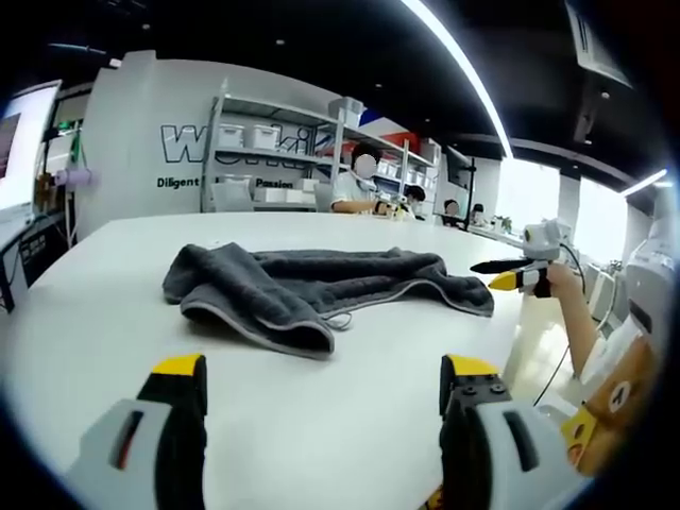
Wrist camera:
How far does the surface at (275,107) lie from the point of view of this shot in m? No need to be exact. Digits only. 2.0
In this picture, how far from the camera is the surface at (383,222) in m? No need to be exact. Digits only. 1.3
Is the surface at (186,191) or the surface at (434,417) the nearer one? surface at (434,417)
